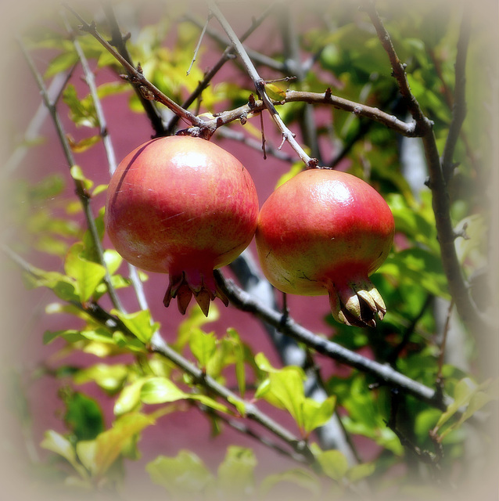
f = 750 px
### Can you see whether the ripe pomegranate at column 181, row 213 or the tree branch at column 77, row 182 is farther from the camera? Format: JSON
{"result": "tree branch"}

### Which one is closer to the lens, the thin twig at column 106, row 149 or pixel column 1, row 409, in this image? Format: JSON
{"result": "thin twig at column 106, row 149"}

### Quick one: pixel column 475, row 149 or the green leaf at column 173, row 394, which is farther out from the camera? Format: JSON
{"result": "pixel column 475, row 149"}

